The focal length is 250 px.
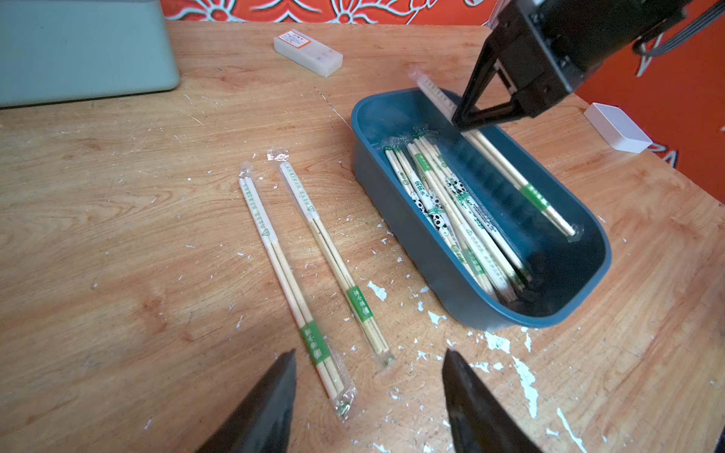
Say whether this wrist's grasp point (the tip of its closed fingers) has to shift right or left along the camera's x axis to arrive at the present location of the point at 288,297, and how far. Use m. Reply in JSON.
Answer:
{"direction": "left", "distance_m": 0.061}

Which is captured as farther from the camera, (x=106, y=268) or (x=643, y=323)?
(x=643, y=323)

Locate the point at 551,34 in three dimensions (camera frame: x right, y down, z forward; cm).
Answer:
(12.6, -11.7, 17.1)

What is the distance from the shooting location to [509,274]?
0.810 feet

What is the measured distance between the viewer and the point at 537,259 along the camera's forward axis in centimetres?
27.0

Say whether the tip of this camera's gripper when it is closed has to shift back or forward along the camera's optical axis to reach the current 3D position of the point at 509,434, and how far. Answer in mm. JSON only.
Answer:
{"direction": "back", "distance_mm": 35}

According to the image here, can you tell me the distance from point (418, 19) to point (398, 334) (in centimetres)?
66.6

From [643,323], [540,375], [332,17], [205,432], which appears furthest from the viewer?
[332,17]

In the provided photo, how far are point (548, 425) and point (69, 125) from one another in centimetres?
48.9

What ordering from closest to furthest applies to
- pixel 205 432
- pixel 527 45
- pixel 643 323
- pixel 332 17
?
pixel 205 432, pixel 527 45, pixel 643 323, pixel 332 17

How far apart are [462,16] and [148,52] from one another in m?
0.702

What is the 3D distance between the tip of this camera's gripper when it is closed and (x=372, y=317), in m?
0.109

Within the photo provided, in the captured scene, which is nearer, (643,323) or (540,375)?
(540,375)

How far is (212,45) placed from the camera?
37.0 centimetres

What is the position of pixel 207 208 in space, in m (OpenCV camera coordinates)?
(-0.144, -0.009, 0.229)

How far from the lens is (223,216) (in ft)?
0.750

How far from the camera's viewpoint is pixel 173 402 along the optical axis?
15.5 centimetres

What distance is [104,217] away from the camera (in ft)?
0.677

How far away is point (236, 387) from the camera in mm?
166

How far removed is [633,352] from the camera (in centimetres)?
24.4

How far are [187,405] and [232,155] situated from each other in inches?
8.15

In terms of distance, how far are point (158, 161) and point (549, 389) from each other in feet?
1.306

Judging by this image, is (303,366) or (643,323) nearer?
(303,366)

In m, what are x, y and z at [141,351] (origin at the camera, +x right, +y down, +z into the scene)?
(-0.147, 0.081, 0.165)

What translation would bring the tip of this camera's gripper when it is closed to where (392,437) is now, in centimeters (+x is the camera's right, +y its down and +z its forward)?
(1.8, 8.6, 7.3)

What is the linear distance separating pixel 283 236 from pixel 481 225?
203mm

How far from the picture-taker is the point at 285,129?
306 mm
